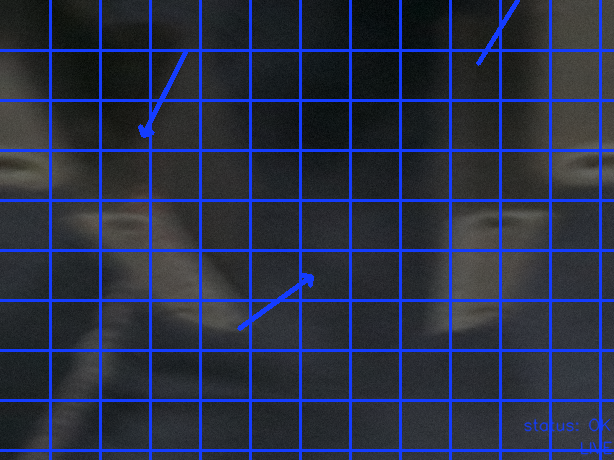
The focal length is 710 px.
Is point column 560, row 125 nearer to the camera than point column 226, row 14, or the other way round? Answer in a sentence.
It's point column 560, row 125.
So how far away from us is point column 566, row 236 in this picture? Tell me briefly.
14.1 cm.
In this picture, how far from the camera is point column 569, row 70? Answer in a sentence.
It's about 6.1 cm away.
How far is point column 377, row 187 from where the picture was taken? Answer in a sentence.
It's 13.1 cm away.
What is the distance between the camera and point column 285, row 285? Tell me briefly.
14.3 cm from the camera.
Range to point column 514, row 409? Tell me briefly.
17.1 cm from the camera.
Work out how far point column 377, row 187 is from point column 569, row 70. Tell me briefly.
Estimated: 7.1 cm.
